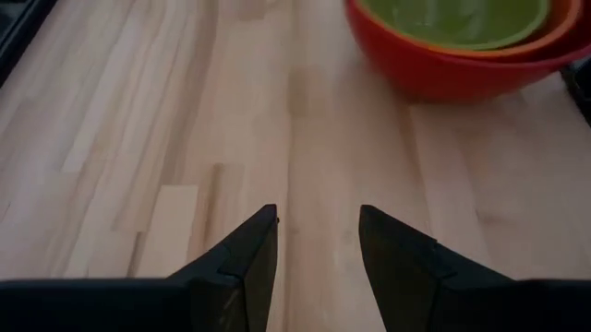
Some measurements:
Distance from camera: which is greater, the spot at pixel <99, 56> or the spot at pixel <512, 88>? Format: JSON
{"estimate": "spot at pixel <99, 56>"}

Depth estimate for the spot at pixel <310, 36>, please. In mm, please. Roughly is fine. Format: JSON
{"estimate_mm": 420}

Between the spot at pixel <157, 131> and the spot at pixel <500, 83>, which is nearer the lens? Format: JSON
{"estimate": "spot at pixel <500, 83>"}

The spot at pixel <54, 205> — depth, in mm? Roughly is fine. Format: JSON
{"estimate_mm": 312}

how far apart the spot at pixel <500, 83> and the spot at pixel <328, 267>
In mm, please. Roughly is fine. Format: JSON
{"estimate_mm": 226}

Please report the distance between the lens and the spot at pixel <328, 267>. In mm, please. Roughly is fine. Format: JSON
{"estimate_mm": 273}

Give the 3D distance separating the spot at pixel <512, 88> and the spot at pixel <310, 36>. In mm, please. Roughly is fine. Format: JSON
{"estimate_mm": 258}

